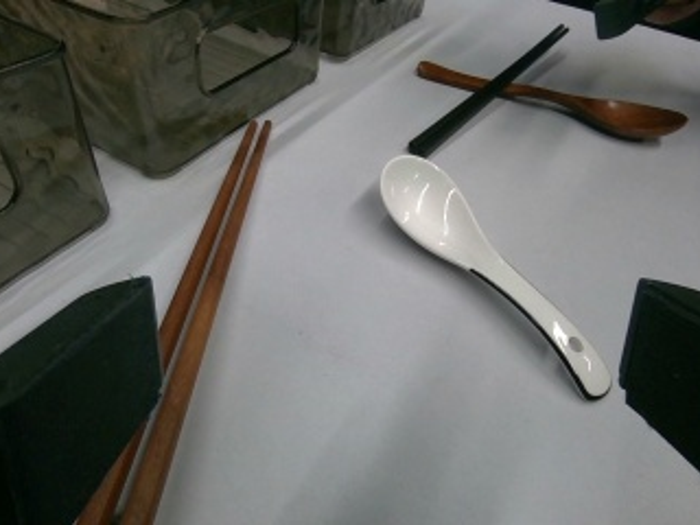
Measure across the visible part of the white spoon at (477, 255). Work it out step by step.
Physical size: about 13.2 cm
Edge pixels: (388, 166), (609, 387)
Size in pixels = sqrt((609 - 388)^2 + (387 - 166)^2) = 313 px
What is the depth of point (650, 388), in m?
0.077
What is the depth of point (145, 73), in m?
0.197
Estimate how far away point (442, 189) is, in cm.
23.1
